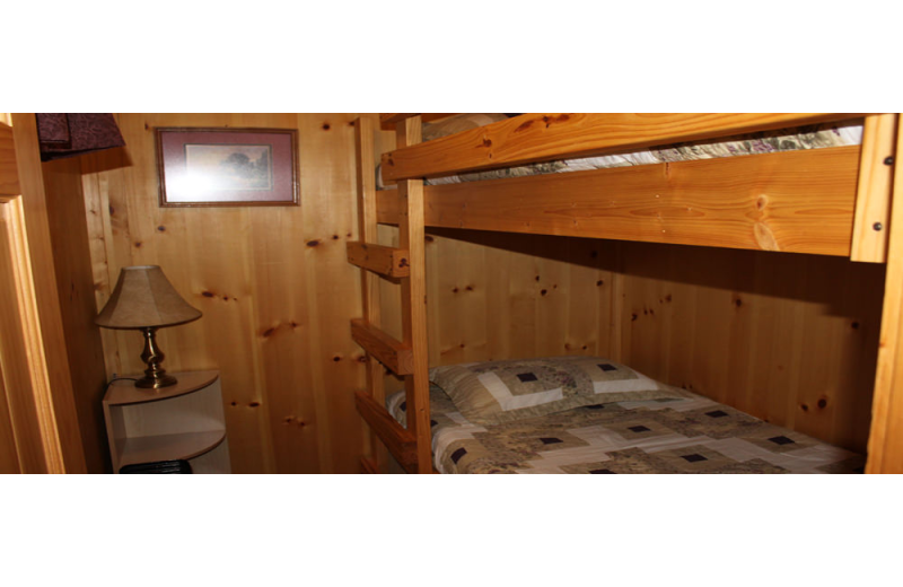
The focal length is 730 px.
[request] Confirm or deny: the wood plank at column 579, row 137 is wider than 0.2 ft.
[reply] Yes
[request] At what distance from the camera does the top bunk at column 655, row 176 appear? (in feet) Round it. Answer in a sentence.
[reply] From the viewpoint of this photo, the top bunk at column 655, row 176 is 7 ft away.
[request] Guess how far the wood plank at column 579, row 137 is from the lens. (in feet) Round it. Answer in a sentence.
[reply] The distance between the camera and the wood plank at column 579, row 137 comes out to 7 ft.
